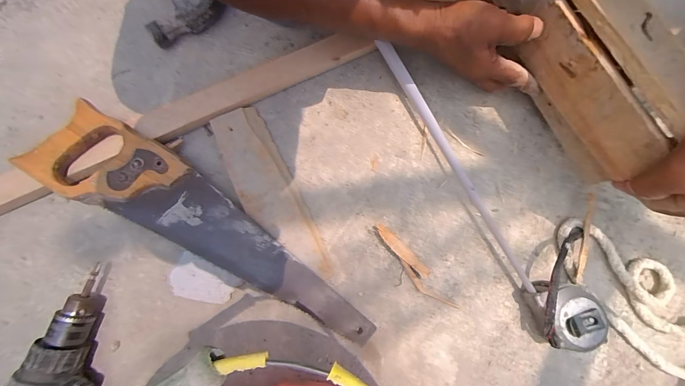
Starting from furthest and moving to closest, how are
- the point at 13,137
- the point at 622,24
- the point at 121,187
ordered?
the point at 13,137 > the point at 121,187 > the point at 622,24

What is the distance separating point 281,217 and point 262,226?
22 mm

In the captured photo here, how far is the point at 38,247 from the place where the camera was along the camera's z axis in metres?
0.346

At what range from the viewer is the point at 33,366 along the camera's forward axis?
277 mm

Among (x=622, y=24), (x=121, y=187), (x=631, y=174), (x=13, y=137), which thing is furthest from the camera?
(x=13, y=137)

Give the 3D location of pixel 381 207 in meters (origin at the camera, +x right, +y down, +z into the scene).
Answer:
(0.045, 0.016, 0.349)

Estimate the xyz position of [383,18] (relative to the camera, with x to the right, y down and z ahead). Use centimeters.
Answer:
(3.7, -15.9, 27.5)

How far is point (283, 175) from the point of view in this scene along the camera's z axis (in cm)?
35.0

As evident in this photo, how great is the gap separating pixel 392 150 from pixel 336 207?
0.318 ft

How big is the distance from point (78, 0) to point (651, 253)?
30.78 inches

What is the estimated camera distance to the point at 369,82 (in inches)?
15.11

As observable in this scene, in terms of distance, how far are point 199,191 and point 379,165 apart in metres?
0.204

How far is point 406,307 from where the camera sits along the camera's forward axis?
328 mm

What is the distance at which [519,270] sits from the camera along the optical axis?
0.316 meters

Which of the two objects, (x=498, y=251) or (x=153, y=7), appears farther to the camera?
(x=153, y=7)

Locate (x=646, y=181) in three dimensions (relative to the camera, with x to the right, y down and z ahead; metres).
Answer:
(0.252, -0.010, 0.247)

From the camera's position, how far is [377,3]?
0.881ft

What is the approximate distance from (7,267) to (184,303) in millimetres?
206

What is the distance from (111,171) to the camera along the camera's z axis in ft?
1.052

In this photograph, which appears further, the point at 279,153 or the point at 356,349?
the point at 279,153

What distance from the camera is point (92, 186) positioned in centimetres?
31.8

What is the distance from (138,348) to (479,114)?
1.534 feet

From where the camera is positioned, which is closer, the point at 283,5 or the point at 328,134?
the point at 283,5
